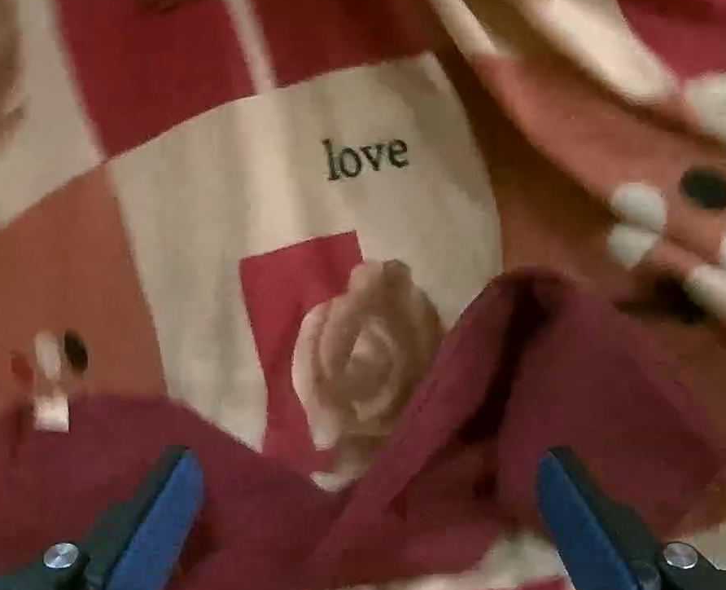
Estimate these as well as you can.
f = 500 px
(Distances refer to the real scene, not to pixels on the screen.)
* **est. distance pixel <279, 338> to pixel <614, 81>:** 0.257 metres.
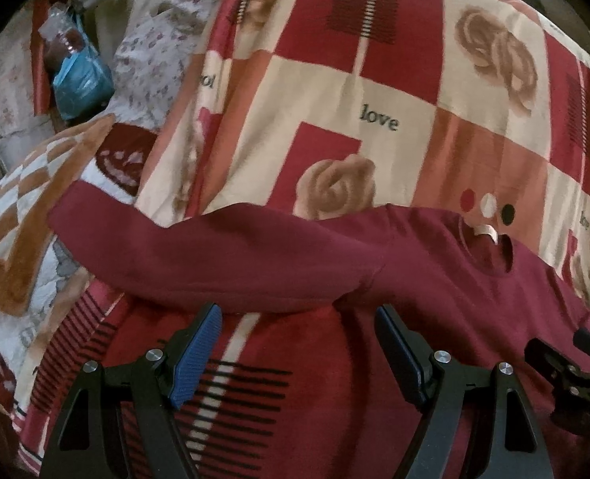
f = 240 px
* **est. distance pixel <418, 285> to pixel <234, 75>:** 0.368 metres.
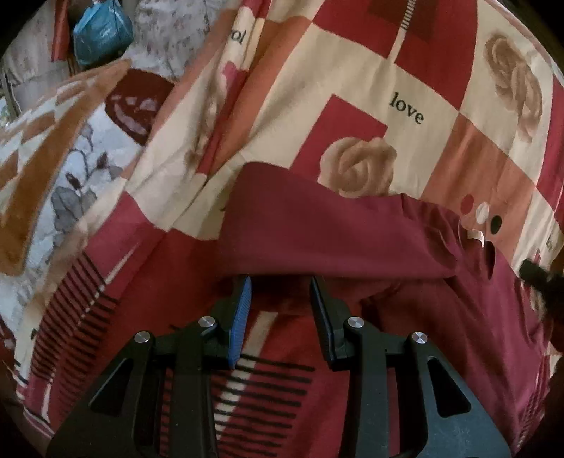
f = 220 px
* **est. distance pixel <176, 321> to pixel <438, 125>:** 0.383 metres.
